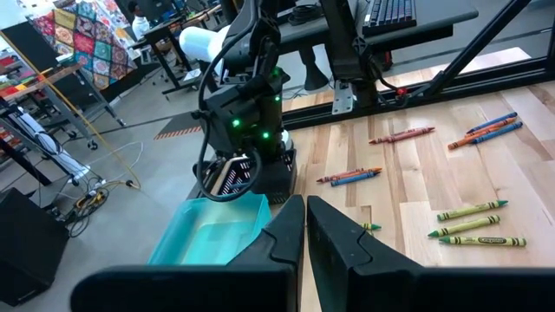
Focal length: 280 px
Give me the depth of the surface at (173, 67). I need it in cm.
Around 475.0 cm
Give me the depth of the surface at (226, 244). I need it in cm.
Around 51.2 cm
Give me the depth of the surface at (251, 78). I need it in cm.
Around 37.7 cm
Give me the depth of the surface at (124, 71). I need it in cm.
Around 564.3 cm
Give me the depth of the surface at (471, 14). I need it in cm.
Around 76.9 cm
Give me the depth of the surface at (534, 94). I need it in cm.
Around 52.6 cm
